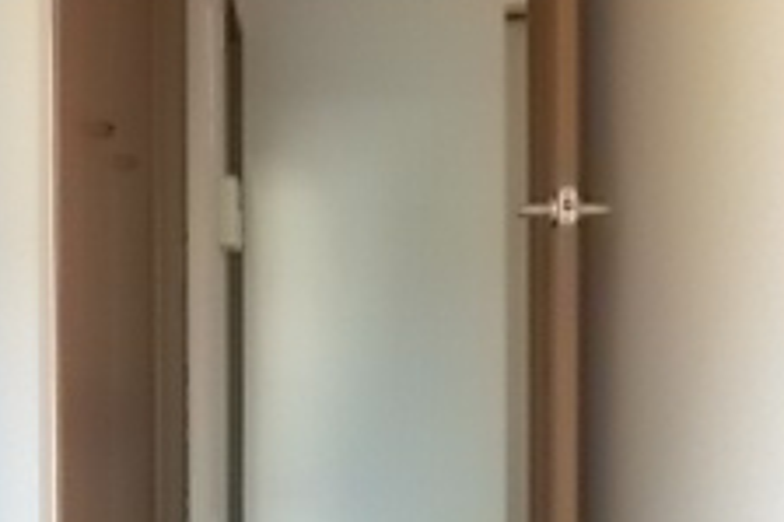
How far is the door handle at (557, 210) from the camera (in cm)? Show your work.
Endpoints: (518, 214), (608, 205)
Actual size ≈ 15.0 cm
Size in pixels = √((608 − 518)² + (214 − 205)²) = 90 px
Focal length ≈ 1680 px
Distance = focal length × actual size ÷ size in pixels = 1680 × 15.0 ÷ 90 = 280.0 cm
